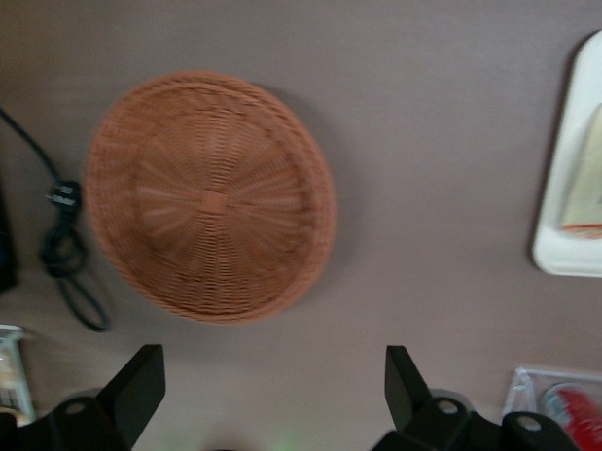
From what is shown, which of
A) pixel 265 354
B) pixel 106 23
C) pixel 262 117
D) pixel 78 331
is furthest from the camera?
pixel 78 331

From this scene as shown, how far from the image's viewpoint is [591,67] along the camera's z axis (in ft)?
1.248

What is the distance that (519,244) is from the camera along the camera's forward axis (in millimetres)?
448

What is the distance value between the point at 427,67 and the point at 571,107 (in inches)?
6.18

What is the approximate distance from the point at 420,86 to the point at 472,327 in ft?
1.023

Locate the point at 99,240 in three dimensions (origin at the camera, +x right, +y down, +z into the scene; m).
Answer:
(-0.245, 0.018, 0.460)

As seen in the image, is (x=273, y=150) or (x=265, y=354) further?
(x=265, y=354)

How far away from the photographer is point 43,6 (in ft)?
1.430

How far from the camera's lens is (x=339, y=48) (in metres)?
0.407

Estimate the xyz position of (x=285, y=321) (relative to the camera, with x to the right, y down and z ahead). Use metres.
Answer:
(-0.022, 0.133, 0.525)

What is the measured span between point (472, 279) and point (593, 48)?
27.5cm

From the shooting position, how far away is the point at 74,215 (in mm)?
511

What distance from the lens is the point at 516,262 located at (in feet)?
1.493

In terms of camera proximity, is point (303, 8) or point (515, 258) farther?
point (515, 258)

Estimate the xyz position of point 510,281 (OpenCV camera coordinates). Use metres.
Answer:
(0.261, 0.070, 0.464)

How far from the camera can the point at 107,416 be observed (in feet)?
0.349

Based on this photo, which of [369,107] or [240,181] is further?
[240,181]

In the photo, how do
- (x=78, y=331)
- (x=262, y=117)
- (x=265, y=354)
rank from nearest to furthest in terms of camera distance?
1. (x=262, y=117)
2. (x=265, y=354)
3. (x=78, y=331)

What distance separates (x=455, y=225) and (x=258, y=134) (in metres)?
0.258

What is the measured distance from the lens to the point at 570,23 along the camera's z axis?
37.3 cm

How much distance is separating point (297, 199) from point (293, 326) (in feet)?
0.614

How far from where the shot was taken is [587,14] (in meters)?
0.369

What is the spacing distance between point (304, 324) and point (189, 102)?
0.319 m
